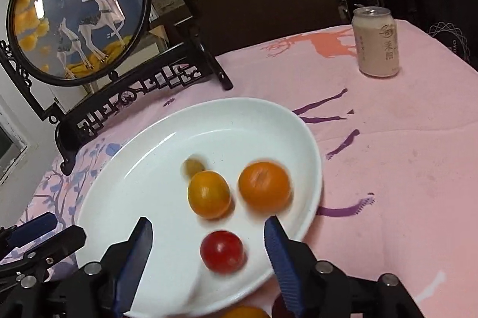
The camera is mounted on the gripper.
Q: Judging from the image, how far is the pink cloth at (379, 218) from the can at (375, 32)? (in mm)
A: roughly 221 mm
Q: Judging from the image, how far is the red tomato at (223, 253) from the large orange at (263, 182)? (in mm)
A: roughly 58 mm
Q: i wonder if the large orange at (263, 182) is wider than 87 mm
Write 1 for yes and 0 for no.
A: 0
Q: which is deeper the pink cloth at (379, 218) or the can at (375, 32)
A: the can
